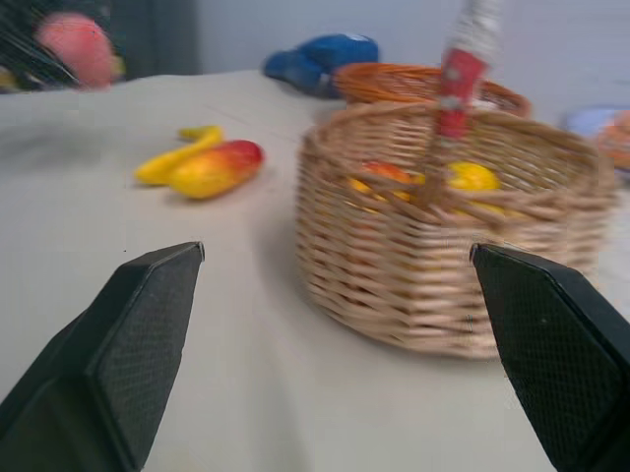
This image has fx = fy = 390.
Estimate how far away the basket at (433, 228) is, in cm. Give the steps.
Physical span ≈ 17.4 cm
Edge pixels: (297, 211), (598, 249)
Span in pixels = √((598 − 297)² + (249 − 211)²) = 303 px
Depth = focal length × physical span / span in pixels = 390 × 17.4 / 303 = 22.4 cm
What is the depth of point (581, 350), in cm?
6.3
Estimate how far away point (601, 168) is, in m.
0.23
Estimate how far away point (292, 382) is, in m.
0.21
